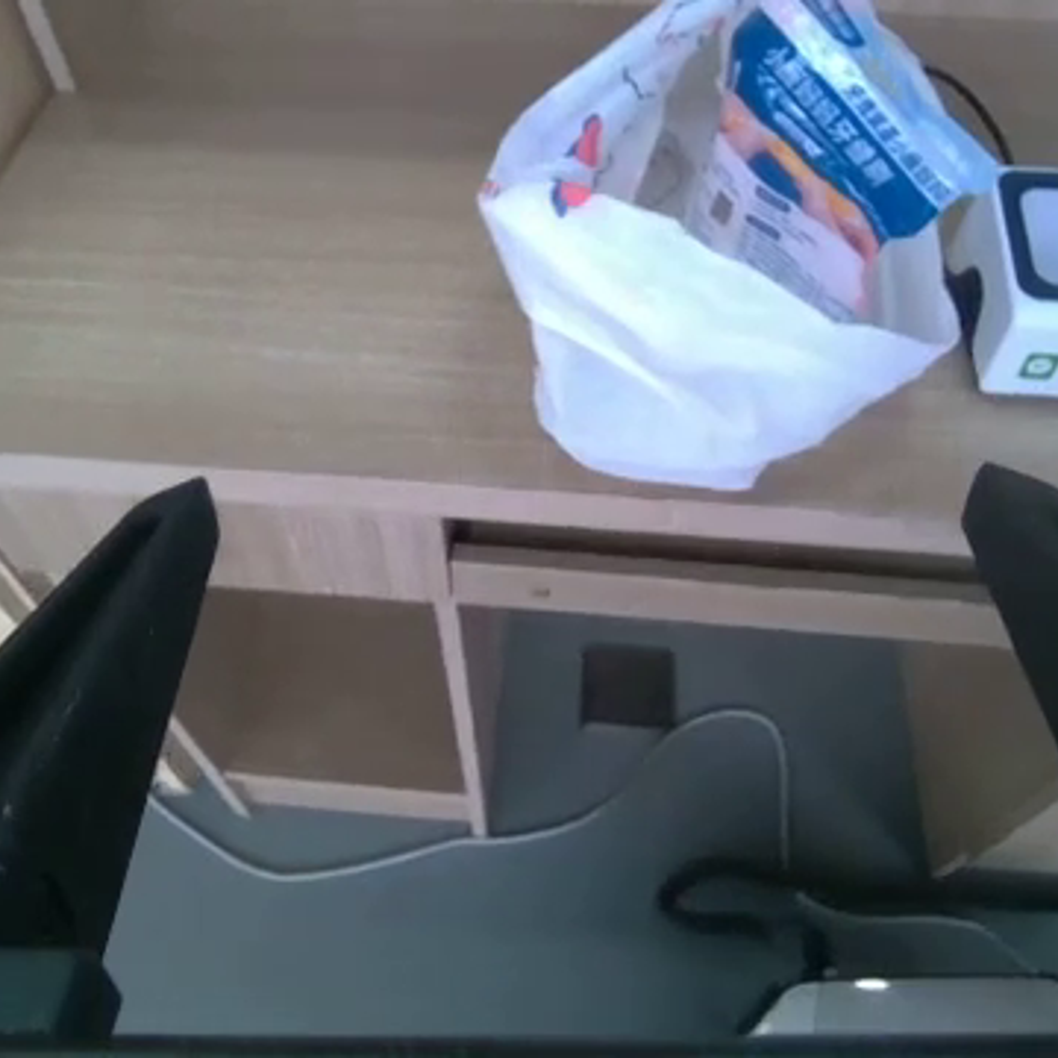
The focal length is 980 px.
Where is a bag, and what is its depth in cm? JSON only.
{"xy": [703, 377], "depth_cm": 43.8}
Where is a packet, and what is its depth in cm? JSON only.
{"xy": [844, 160], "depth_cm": 42.9}
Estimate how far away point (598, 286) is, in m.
0.432
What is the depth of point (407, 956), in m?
1.041
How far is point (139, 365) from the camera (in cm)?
54.0
